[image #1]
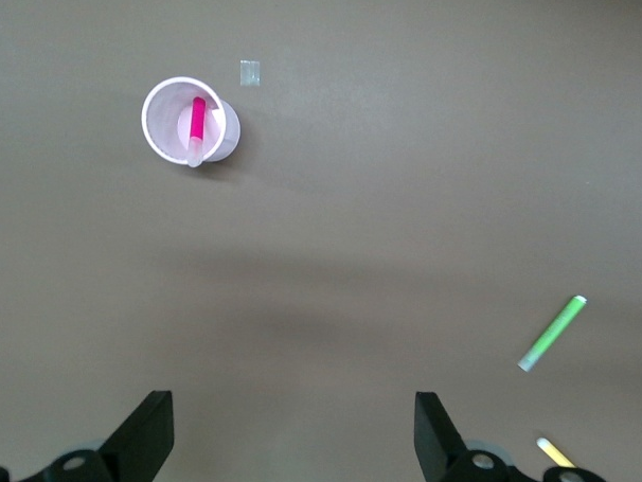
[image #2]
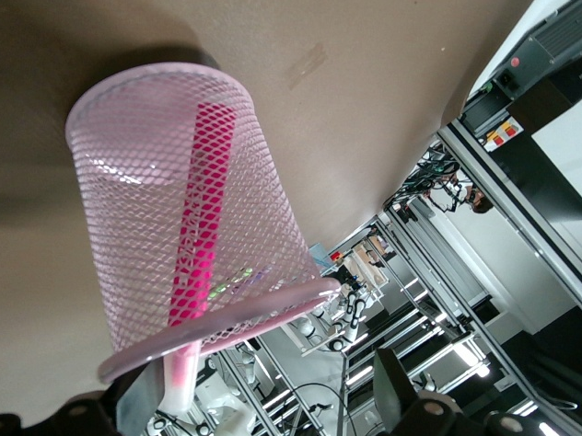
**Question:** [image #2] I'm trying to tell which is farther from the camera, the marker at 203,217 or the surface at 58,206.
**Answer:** surface at 58,206

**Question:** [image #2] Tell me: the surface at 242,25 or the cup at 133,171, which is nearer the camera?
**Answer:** cup at 133,171

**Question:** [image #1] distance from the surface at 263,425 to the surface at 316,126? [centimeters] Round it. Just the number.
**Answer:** 44

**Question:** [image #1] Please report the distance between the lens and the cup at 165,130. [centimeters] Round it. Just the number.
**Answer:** 50

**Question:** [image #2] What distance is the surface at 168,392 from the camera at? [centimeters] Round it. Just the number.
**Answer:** 15

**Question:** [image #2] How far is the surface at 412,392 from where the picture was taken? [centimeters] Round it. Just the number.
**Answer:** 11

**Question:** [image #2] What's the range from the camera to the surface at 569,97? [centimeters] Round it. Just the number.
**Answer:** 60

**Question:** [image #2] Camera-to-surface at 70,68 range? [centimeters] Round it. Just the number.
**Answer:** 12

